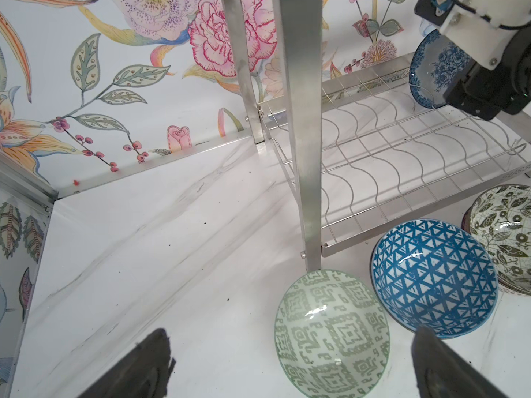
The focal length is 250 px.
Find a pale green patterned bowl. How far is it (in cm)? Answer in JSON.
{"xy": [332, 334], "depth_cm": 29.8}
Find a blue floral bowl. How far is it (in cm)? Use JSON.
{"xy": [432, 270], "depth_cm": 30.4}
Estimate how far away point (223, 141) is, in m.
0.519
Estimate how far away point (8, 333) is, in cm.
37.4
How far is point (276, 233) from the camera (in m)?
0.383
